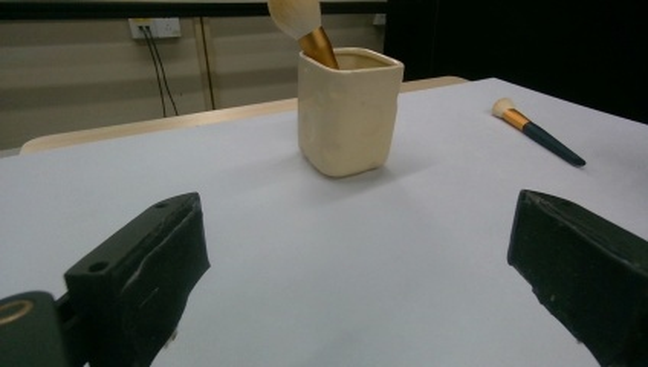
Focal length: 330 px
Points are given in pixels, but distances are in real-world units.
How distant is the spot at x=164, y=165 from the spot at x=483, y=16? Reply in plain English. -> roughly 1272 mm
How far does the spot at x=483, y=16 lie from the point of view of this shot? Reply in plain English. -> 1192 mm, roughly.
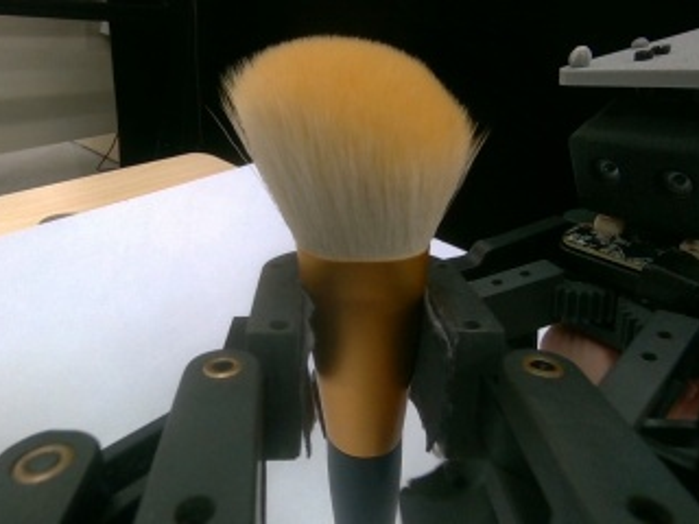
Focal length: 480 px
How distant is the spot at x=121, y=64 from the spot at x=49, y=27? Reply in plain English. -> roughly 356 mm
How far does the spot at x=195, y=221 lie from the point of view of this shot? Reply in plain English. -> 428 mm, roughly.
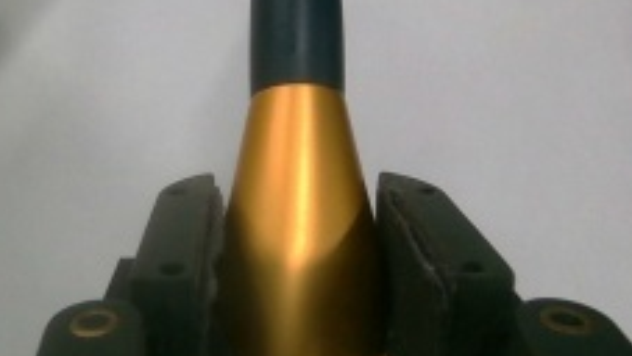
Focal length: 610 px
How distant is the spot at x=549, y=332 from the spot at x=452, y=146? Reply in plain English. -> roughly 157 mm
How far does the spot at x=438, y=59 lie from the point of view of this shot? Reply in plain English. -> 239 mm, roughly.
